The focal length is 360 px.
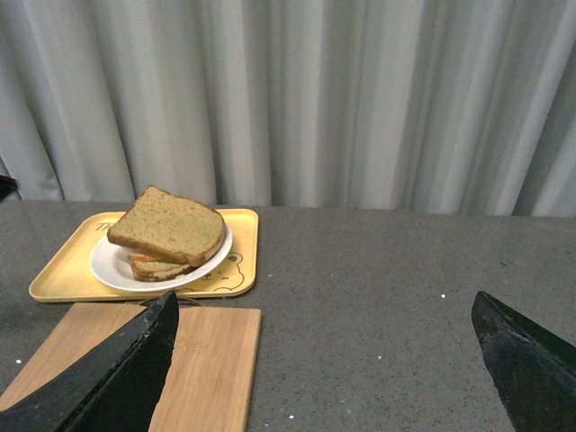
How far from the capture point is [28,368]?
382 millimetres

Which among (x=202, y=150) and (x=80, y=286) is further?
(x=202, y=150)

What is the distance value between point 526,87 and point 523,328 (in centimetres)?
65.5

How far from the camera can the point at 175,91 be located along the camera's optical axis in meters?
0.600

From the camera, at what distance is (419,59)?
1.887 ft

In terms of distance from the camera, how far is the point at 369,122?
0.645m

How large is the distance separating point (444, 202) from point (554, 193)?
0.198 meters

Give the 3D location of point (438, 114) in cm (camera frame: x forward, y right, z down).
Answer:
(64.2, 27.1, -19.1)

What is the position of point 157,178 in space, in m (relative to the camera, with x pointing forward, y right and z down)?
(0.699, -0.255, -0.082)

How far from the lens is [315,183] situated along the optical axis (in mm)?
696

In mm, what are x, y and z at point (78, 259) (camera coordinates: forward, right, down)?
(569, -335, 63)

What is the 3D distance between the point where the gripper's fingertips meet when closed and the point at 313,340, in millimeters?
352

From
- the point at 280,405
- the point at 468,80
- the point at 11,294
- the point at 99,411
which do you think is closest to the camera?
the point at 99,411

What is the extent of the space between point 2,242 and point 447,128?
811 mm

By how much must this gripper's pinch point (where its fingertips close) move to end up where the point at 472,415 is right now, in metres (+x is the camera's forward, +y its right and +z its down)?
(0.249, 0.174, 0.170)

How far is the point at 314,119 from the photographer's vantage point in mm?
631

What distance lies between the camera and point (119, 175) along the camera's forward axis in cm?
69.3

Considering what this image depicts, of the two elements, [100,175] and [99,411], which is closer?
[99,411]

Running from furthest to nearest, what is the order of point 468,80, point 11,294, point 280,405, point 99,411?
point 468,80, point 11,294, point 280,405, point 99,411

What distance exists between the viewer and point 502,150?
651 millimetres

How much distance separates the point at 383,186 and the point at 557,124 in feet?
1.022

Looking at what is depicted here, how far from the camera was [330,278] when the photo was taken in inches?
20.83

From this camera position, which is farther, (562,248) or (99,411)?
(562,248)

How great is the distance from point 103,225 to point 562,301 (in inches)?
29.35

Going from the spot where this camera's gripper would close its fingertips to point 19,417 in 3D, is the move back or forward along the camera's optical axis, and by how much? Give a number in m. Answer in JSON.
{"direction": "back", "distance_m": 0.042}

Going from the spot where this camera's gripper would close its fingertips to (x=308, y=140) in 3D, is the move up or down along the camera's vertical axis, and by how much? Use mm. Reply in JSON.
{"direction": "up", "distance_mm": 169}

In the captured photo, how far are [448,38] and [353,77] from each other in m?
0.161
